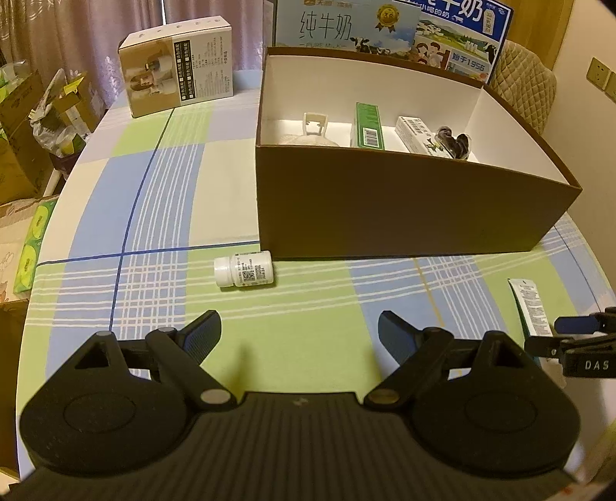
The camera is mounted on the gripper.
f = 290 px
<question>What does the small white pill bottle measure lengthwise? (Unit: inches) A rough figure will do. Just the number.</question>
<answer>2</answer>
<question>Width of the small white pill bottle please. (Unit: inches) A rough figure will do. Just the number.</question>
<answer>1</answer>
